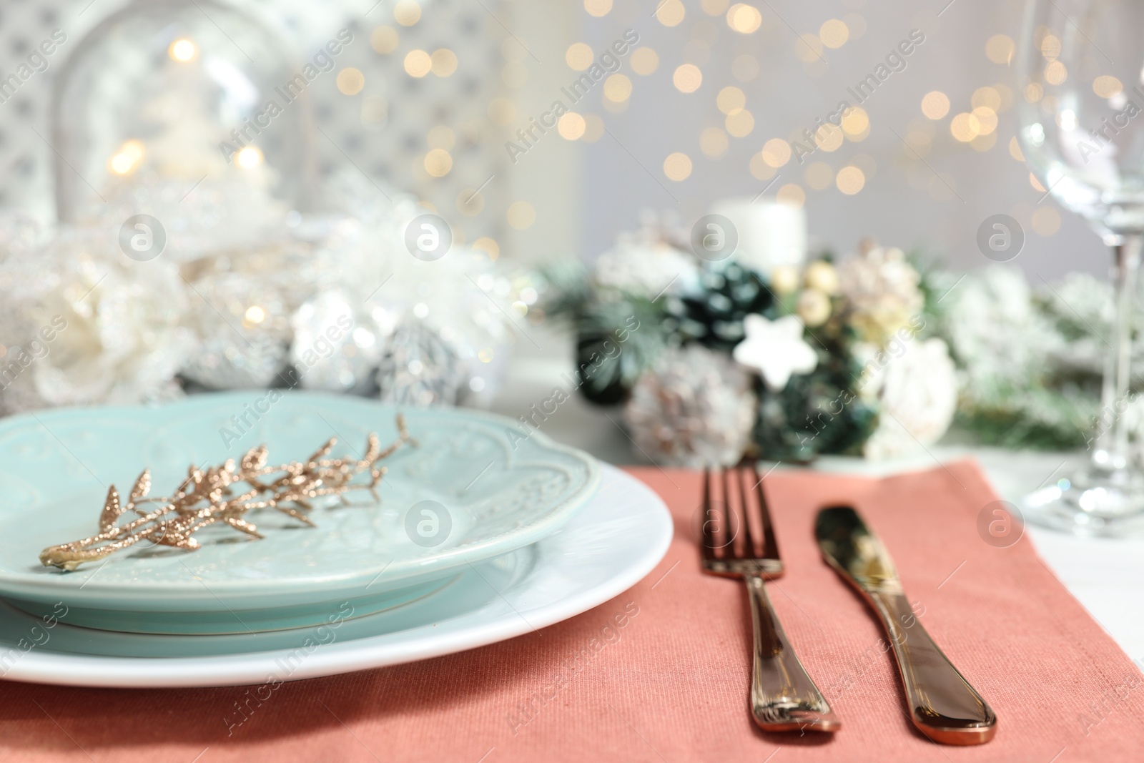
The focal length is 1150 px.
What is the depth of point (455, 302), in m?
0.60
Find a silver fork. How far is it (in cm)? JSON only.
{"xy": [771, 644], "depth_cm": 34.5}
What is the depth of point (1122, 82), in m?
0.44
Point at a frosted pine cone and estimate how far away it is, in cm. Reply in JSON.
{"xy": [692, 410], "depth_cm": 56.4}
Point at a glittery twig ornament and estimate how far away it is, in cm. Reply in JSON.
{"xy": [226, 501], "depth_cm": 37.9}
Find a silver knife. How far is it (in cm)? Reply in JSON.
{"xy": [906, 634], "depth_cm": 35.3}
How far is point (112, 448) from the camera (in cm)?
43.7
